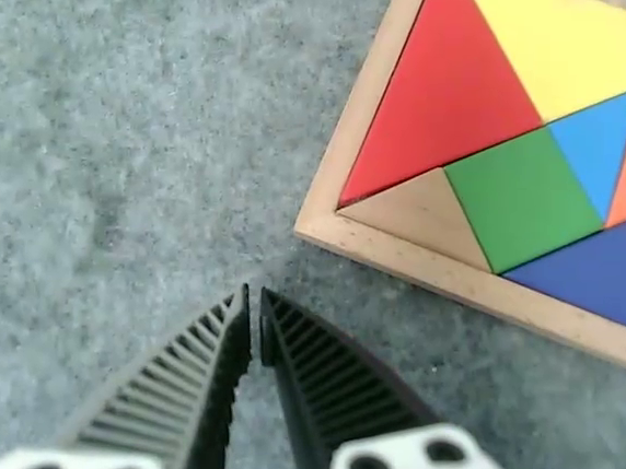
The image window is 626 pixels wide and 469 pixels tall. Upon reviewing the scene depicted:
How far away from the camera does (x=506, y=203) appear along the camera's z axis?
14.8cm

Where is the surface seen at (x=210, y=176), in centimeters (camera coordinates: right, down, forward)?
(-3.3, -1.9, 16.1)

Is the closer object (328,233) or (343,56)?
(328,233)

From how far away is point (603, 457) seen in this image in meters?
0.142

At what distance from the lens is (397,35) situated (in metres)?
0.161

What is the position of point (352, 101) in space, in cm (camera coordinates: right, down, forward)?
(1.3, -4.3, 15.8)

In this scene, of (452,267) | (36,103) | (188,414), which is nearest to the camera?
(188,414)

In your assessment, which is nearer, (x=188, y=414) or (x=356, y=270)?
(x=188, y=414)

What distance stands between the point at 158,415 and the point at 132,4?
0.150 meters

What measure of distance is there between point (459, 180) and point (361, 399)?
0.273 feet

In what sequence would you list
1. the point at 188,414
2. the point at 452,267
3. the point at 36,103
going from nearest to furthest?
the point at 188,414
the point at 452,267
the point at 36,103

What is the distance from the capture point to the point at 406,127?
0.153 m

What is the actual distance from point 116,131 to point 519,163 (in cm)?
12.9

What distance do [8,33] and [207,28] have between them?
0.071 m

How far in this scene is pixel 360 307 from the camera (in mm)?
151

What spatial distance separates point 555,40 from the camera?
0.161 metres

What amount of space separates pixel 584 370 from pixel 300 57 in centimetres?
13.3

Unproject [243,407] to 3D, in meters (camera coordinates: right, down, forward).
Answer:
(-0.020, 0.051, 0.146)

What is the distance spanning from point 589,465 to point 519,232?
68 mm

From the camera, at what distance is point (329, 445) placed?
80mm

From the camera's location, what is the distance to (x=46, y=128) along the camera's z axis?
16.5 cm

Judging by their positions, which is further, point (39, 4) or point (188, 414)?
point (39, 4)

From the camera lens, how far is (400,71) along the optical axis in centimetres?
15.8
